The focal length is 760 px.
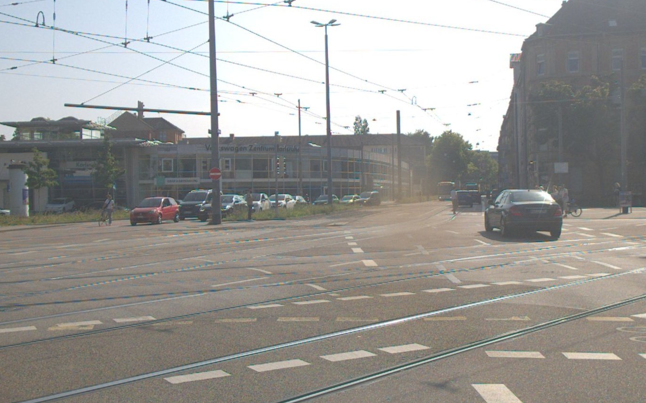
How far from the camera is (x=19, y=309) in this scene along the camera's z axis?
10.4 metres

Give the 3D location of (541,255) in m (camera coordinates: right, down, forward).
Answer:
(4.90, 1.16, 17.18)

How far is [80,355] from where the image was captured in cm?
722

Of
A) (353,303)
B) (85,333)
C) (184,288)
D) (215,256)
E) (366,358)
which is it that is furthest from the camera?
(215,256)

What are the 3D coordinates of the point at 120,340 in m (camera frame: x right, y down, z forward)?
(-2.10, 1.38, 7.95)

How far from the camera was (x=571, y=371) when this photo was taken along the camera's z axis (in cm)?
621

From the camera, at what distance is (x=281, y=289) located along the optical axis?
1193 cm

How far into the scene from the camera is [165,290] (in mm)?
12059

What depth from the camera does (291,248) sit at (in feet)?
69.2

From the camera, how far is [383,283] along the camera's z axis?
12.4 metres

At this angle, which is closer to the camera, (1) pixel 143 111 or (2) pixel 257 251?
(2) pixel 257 251

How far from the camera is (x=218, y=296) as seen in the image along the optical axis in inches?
446

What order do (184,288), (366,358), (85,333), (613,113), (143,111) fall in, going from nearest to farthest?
(366,358)
(85,333)
(184,288)
(143,111)
(613,113)

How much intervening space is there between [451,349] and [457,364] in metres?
0.61

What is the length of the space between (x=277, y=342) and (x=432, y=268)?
7.35 m

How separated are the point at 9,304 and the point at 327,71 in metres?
50.6

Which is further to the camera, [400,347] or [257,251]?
[257,251]

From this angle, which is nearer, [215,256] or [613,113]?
[215,256]

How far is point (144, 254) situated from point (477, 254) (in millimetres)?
8702

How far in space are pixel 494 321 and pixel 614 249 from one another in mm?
11195

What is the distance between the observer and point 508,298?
1041 cm

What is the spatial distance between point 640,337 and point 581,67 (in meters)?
70.0

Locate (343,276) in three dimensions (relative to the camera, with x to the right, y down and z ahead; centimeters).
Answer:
(37, 128, 1372)
